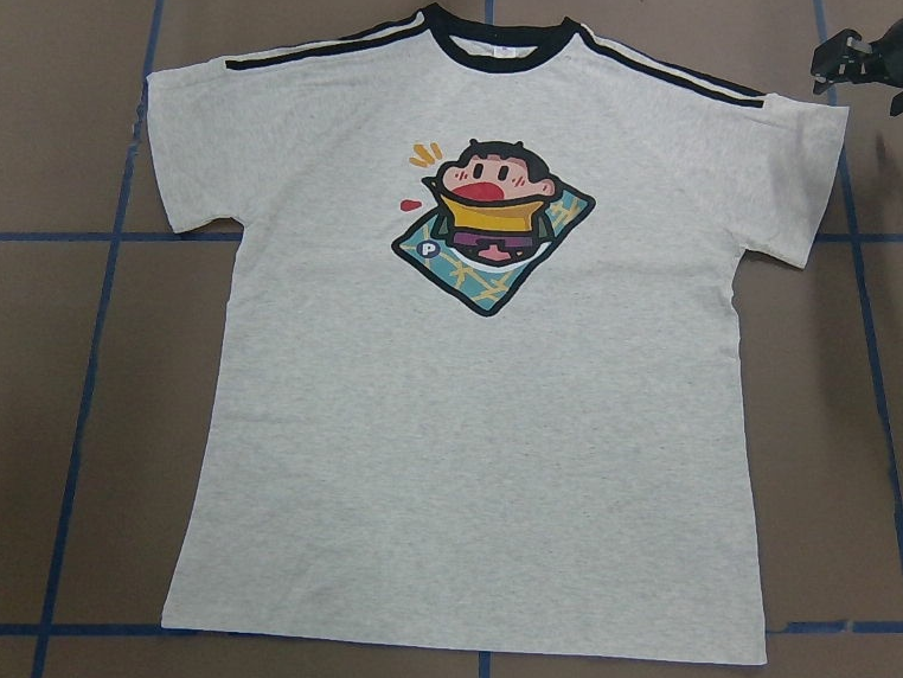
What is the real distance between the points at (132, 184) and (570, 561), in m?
0.623
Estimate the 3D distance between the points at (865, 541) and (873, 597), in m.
0.052
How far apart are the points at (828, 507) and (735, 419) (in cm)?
12.0
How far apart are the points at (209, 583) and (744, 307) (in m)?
0.593
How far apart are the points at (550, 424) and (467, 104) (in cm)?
39.0
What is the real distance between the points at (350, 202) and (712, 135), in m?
0.415
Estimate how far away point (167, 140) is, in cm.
93.1
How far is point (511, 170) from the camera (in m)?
0.928
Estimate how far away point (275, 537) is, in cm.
78.4
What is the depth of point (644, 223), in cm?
90.4
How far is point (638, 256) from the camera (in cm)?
88.4
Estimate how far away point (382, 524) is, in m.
0.788
